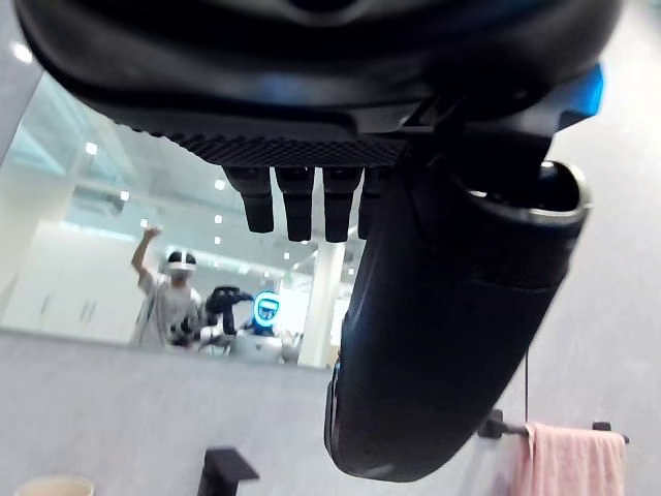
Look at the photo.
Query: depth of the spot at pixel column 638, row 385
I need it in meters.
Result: 0.841 m.
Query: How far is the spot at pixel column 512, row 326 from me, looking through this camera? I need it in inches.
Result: 2.3 in.
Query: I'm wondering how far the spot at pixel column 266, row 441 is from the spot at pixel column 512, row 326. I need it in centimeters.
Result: 52.6 cm.
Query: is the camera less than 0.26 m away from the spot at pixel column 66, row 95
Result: No.
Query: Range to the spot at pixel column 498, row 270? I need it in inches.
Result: 2.1 in.
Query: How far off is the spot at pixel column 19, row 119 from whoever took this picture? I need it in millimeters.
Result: 423 mm.
